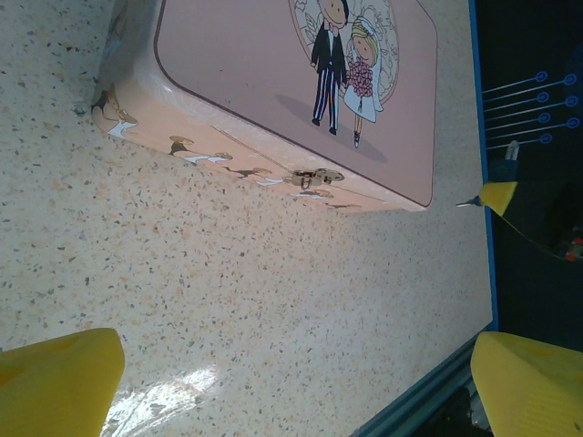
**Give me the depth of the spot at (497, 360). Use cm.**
8.2

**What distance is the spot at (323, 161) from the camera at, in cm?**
20.2

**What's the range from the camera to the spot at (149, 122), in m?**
0.175

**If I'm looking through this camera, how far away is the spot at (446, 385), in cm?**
48.9

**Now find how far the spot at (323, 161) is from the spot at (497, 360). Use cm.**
14.0

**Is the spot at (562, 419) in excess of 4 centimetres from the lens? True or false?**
True.

